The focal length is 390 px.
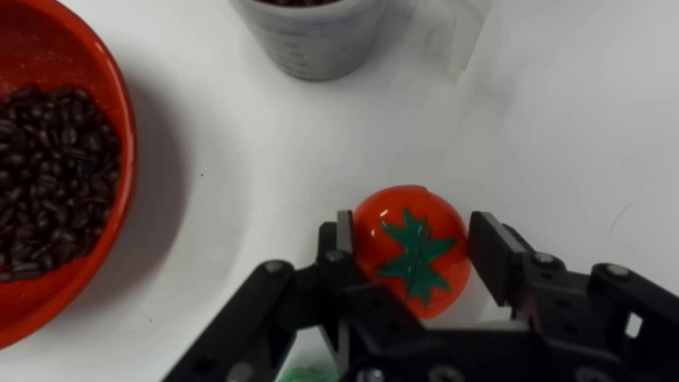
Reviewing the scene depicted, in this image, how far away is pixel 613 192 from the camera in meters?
0.202

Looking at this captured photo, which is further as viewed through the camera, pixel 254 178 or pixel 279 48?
pixel 254 178

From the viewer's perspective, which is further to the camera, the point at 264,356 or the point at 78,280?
the point at 78,280

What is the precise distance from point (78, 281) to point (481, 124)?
7.95 inches

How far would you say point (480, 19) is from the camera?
0.699 feet

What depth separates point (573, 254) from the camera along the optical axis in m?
0.201

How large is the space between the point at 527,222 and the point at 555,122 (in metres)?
0.055

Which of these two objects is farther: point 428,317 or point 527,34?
point 527,34

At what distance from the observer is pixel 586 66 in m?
0.208

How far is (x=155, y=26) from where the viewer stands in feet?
0.731

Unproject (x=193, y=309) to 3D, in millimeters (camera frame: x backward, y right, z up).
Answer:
(-209, -78, -63)

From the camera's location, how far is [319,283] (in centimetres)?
11.9

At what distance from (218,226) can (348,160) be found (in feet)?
0.260

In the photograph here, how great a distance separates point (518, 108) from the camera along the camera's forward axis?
20.8 cm

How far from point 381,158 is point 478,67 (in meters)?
0.072

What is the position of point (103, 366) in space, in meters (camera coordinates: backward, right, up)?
(-0.209, -0.127, -0.094)

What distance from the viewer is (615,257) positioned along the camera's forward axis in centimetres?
19.9

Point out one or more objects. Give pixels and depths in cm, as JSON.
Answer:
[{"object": "tomato", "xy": [416, 260], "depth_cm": 16.4}, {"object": "bowl", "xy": [59, 59], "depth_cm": 20.3}]
